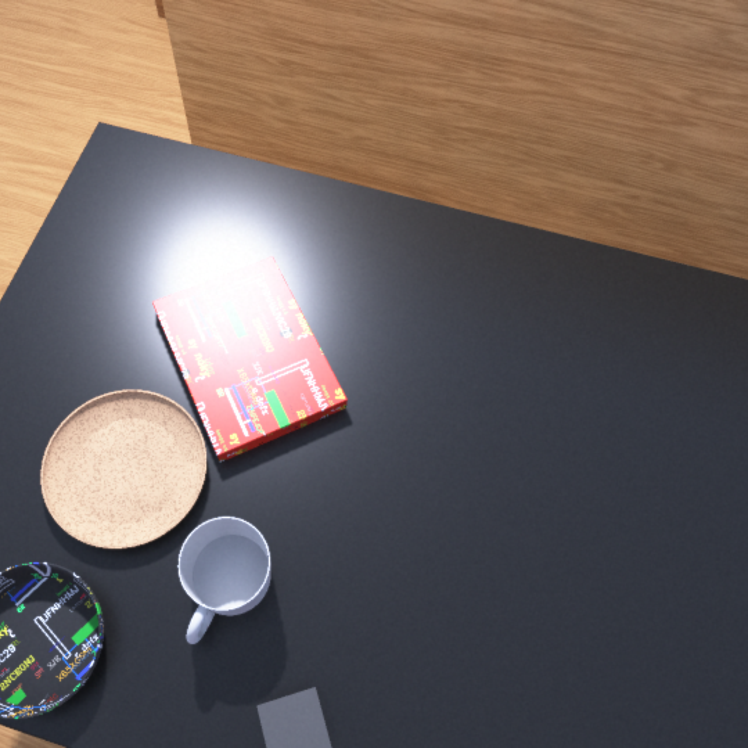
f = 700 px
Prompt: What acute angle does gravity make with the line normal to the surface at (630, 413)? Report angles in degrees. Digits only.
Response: 0

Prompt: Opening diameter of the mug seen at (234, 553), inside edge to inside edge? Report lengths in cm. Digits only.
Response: 7.8

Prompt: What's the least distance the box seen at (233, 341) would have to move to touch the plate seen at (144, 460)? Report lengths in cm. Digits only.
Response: 0.6

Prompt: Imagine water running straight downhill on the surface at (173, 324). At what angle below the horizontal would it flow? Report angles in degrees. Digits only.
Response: 0

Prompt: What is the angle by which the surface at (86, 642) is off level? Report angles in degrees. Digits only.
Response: 0

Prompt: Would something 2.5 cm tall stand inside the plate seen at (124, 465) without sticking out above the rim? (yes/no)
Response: no

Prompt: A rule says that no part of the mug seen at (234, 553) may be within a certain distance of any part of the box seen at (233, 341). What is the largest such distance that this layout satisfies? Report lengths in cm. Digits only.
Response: 7.3

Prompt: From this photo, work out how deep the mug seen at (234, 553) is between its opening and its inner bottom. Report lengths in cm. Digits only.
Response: 6.5

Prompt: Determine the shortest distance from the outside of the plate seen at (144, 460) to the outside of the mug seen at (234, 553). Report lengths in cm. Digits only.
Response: 3.0

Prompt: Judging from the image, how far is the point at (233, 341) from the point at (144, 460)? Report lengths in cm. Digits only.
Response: 15.4

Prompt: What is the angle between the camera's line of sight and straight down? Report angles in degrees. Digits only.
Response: 25

